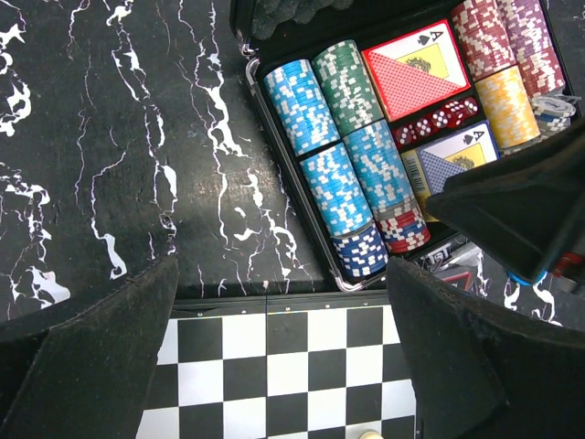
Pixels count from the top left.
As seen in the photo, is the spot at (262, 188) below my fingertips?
No.
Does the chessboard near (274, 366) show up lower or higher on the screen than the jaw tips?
The chessboard near (274, 366) is lower in the camera image.
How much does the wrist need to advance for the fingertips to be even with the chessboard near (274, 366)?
1.9 cm from the fingertips.
